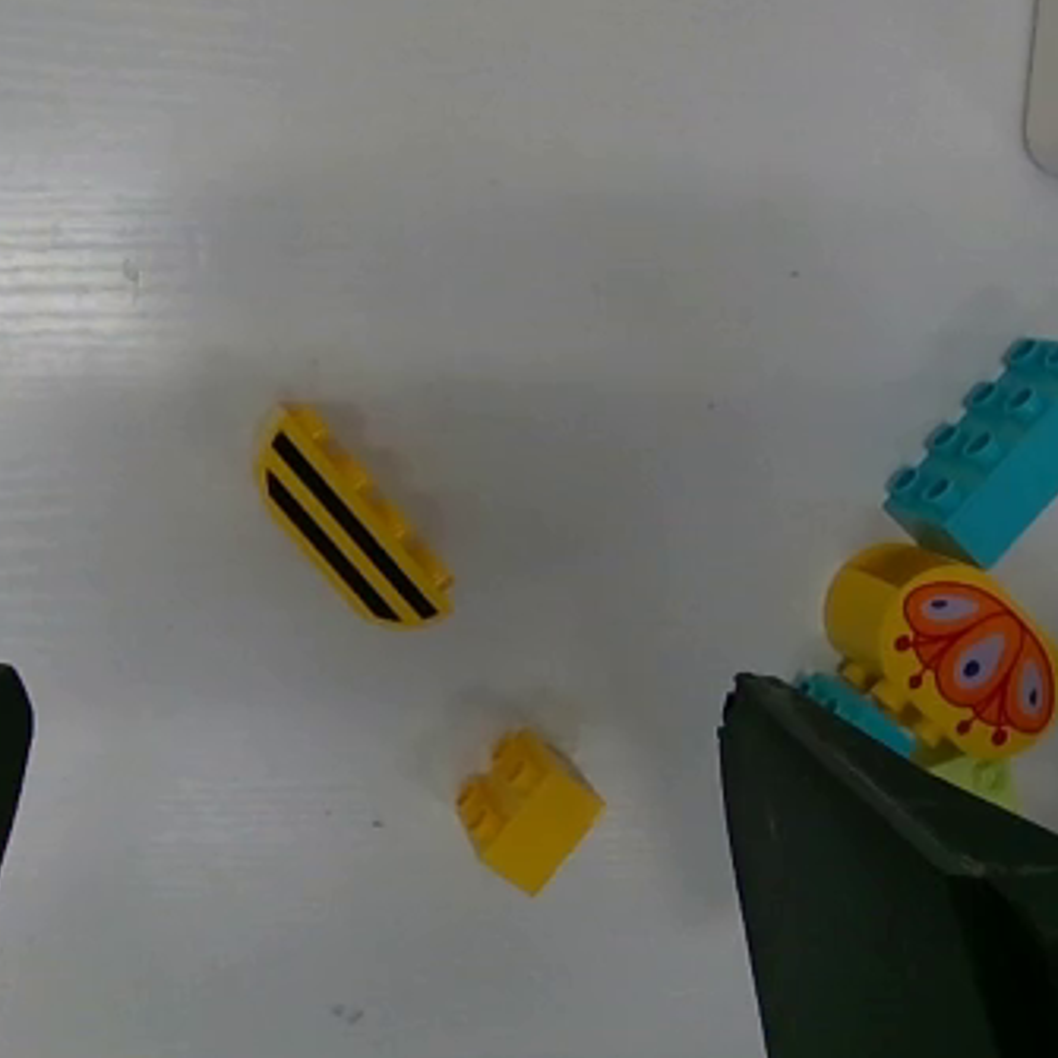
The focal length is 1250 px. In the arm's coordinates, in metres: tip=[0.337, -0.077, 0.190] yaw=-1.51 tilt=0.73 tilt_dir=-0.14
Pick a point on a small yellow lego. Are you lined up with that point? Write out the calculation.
Small yellow lego: at (525, 816)
Spot straight below the gripper: (271, 524)
Gap right in the image: about 0.064 m
Gap up in the image: about -0.076 m
Image right, in the arm's axes = (cos(yaw), sin(yaw)) = (cos(-1.51), sin(-1.51)) = (0.061, -0.998)
Image up, in the arm's axes = (-sin(yaw), cos(yaw)) = (0.998, 0.061)
Move = gap right * image right + gap up * image up = 0.064 * (0.061, -0.998) + (-0.076) * (0.998, 0.061) = (-0.072, -0.069) m
New position = tip + move = (0.337, -0.077) + (-0.072, -0.069) = (0.265, -0.146) m
Length of the move = sqrt((-0.072)^2 + (-0.069)^2) = 0.100 m
Lined up (within 0.02 m)? 0.100 >= 0.02, so no
